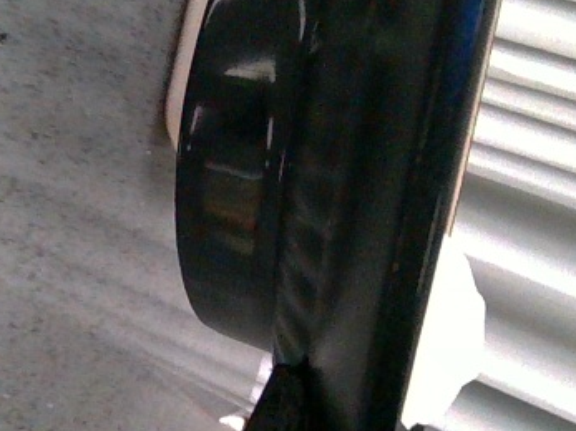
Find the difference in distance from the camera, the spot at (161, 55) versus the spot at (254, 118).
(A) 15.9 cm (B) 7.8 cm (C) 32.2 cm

A

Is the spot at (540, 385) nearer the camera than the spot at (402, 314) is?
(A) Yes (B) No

B

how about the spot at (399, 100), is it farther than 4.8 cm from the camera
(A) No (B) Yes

B

